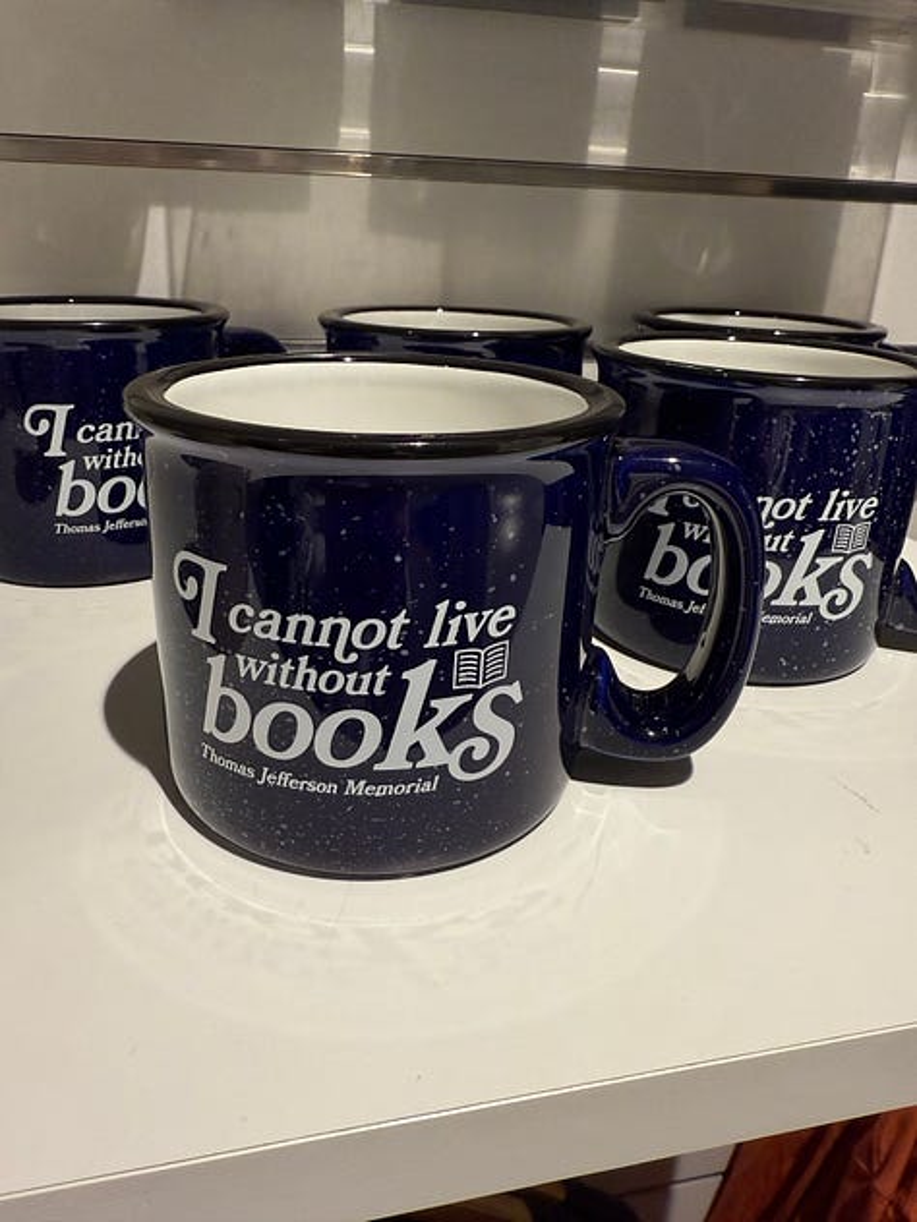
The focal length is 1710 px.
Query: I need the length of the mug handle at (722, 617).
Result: approximately 6.8 centimeters
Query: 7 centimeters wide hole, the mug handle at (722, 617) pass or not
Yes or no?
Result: yes
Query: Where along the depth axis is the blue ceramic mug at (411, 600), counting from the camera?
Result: approximately 32.4 centimeters
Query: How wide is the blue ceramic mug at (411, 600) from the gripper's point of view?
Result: approximately 11.8 centimeters
